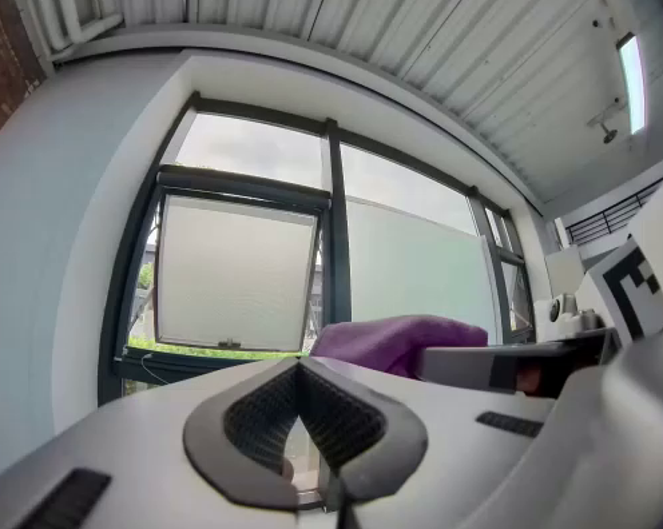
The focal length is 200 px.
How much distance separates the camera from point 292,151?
3.592 feet

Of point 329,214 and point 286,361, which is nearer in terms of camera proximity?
point 286,361

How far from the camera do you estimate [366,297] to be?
101.1 cm

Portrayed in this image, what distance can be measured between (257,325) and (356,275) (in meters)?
0.558

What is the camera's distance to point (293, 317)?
102.0cm

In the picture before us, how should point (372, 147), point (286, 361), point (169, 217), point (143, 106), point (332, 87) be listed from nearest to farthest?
1. point (286, 361)
2. point (143, 106)
3. point (169, 217)
4. point (332, 87)
5. point (372, 147)

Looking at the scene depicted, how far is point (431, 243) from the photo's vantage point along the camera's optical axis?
134.0 cm

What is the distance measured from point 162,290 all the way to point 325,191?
3.098ft

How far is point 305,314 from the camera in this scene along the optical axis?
1039 millimetres

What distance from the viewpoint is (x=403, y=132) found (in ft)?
4.310

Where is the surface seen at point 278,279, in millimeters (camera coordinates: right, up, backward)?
(-263, -78, -981)

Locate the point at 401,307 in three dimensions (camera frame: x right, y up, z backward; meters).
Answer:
(0.389, -0.238, -1.096)

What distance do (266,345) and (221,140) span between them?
117.0 centimetres

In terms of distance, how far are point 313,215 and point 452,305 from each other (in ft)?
3.581

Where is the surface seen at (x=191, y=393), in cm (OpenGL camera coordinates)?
(-5.4, -5.3, -6.1)

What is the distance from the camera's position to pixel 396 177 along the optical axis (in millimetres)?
1420

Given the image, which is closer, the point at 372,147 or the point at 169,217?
the point at 169,217

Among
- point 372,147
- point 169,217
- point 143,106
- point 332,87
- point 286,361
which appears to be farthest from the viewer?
point 372,147

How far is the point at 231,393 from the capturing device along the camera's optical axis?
63mm

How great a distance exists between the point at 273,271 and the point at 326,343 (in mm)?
854

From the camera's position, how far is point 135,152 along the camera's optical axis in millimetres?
470

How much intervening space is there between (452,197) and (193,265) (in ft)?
6.865

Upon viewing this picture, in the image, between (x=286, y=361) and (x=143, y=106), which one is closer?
(x=286, y=361)
